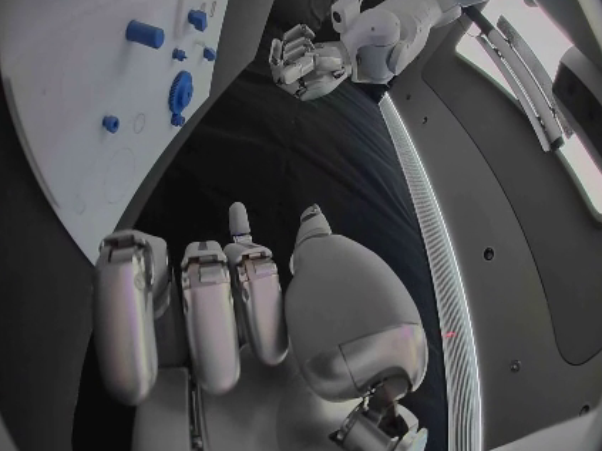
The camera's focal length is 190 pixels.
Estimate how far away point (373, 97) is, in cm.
260.1
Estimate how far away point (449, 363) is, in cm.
94.2
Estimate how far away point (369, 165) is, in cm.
149.5
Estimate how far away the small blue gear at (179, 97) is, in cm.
25.0
